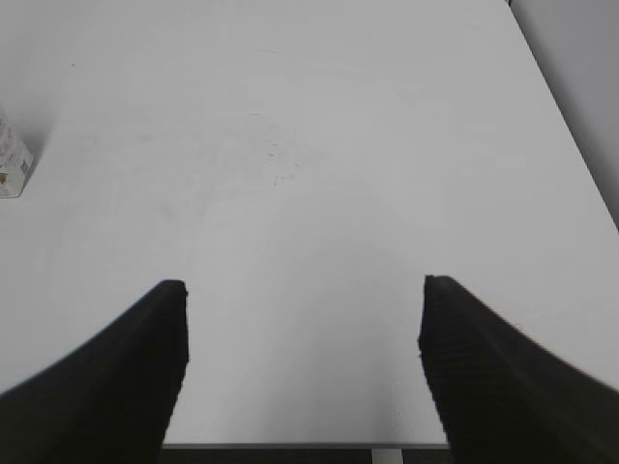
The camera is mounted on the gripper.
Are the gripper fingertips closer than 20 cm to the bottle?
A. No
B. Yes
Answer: A
